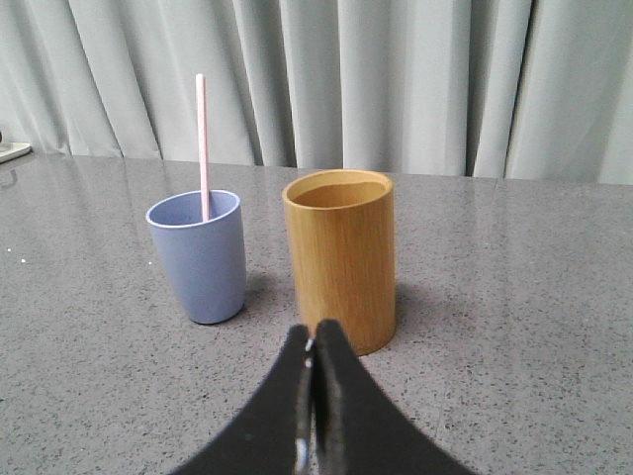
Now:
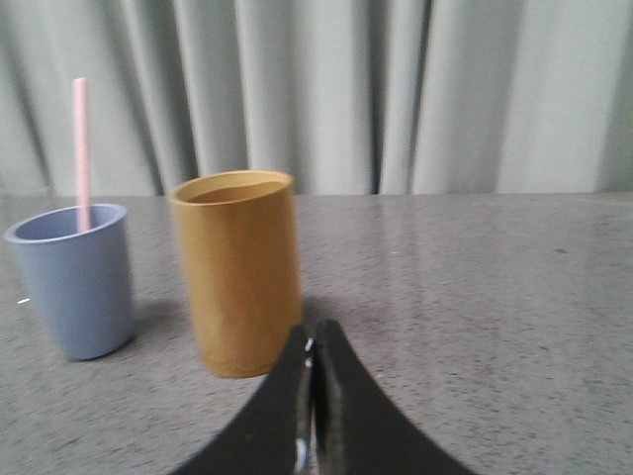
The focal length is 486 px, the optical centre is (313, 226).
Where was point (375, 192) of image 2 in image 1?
[468, 172]
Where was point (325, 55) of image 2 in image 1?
[429, 34]
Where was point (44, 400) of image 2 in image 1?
[174, 358]
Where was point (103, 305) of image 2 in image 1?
[222, 281]
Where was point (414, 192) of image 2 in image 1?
[510, 176]
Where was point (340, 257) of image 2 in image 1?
[431, 245]
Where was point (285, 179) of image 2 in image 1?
[386, 183]
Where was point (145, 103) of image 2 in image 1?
[248, 76]
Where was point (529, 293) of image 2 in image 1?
[626, 301]
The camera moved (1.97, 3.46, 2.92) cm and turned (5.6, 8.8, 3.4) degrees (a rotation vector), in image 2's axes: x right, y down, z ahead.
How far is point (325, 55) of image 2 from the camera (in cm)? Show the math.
In image 1: (429, 34)
Lens distortion: small
With the camera's turn undone = (429, 34) rotated by (-5.6, -8.8, -3.4) degrees = (340, 87)
Parallax in y = 87 - 55 = 32 px
Pixels from centre = 87 - 226 = -139 px
Depth = (focal length · move down - pixels from centre · move ahead) / parallax = (486 · 3.46 - (-139) · 2.92) / 32 = (1681.56 - (-405.88)) / 32 = 2087.44 / 32 = 65.2 cm
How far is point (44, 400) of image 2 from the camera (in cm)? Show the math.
In image 1: (174, 358)
Lens distortion: small
With the camera's turn undone = (174, 358) rotated by (-5.6, -8.8, -3.4) degrees = (93, 431)
Parallax in x = 93 - 44 = 49 px
Pixels from centre = 93 - 313 = -220 px
Depth = (focal length · move right - pixels from centre · move ahead) / parallax = (486 · 1.97 - (-220) · 2.92) / 49 = (957.42 - (-642.4)) / 49 = 1599.82 / 49 = 32.6 cm
